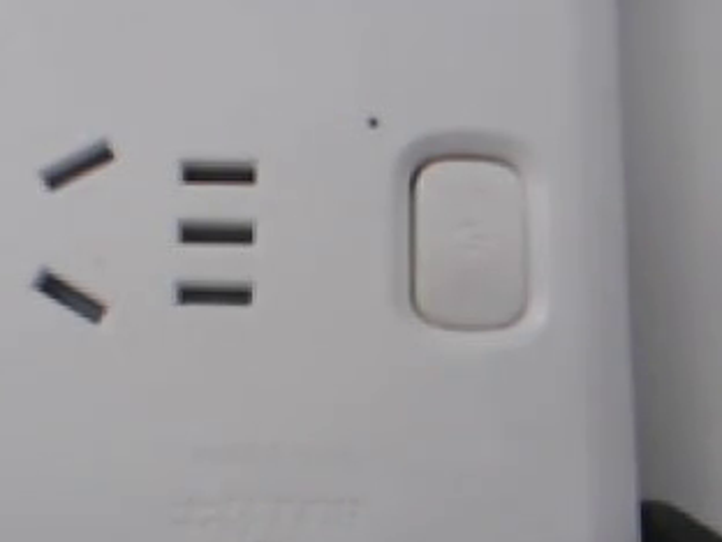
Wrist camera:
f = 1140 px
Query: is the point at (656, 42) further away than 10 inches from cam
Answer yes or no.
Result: no
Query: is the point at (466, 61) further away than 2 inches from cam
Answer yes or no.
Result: yes
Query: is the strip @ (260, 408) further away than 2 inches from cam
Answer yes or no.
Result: yes
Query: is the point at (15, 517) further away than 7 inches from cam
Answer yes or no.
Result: no
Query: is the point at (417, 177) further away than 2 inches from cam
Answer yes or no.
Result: yes
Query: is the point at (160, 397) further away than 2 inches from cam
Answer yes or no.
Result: yes
